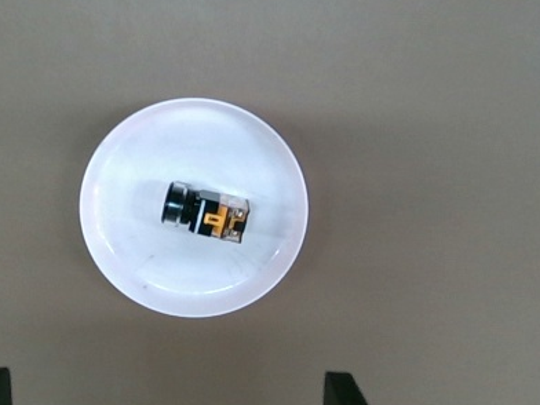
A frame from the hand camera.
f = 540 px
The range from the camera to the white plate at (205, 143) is 43cm.
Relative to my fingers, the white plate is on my right.
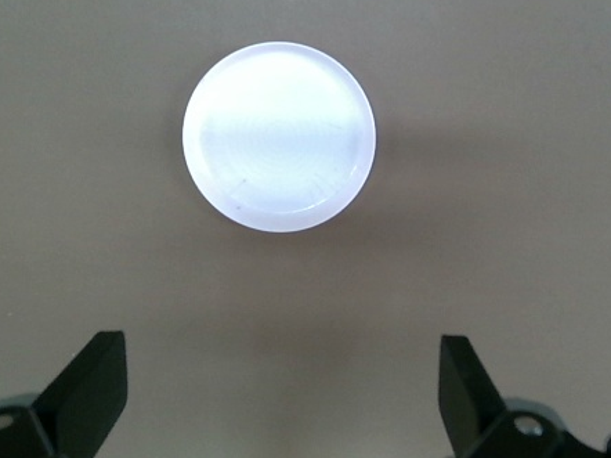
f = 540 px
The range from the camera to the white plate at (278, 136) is 53cm.
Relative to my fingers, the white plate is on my left.
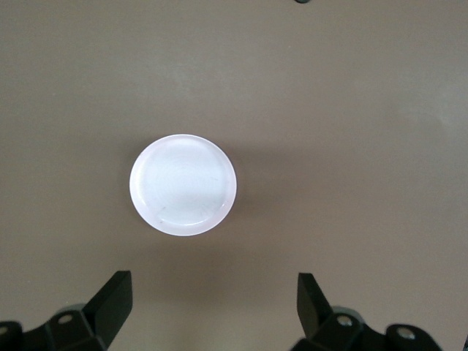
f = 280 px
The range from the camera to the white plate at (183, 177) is 51cm.
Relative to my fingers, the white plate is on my left.
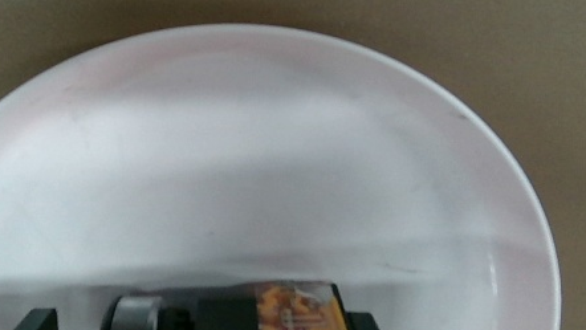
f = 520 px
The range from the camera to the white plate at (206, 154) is 14cm.
